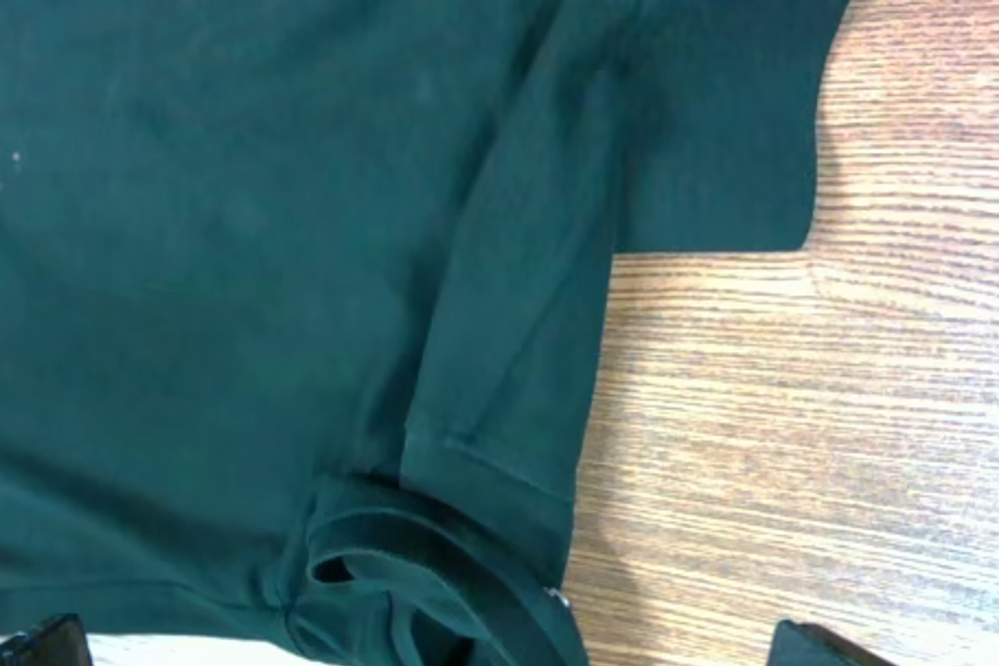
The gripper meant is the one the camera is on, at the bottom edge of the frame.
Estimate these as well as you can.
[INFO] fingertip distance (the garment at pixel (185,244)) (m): 0.243
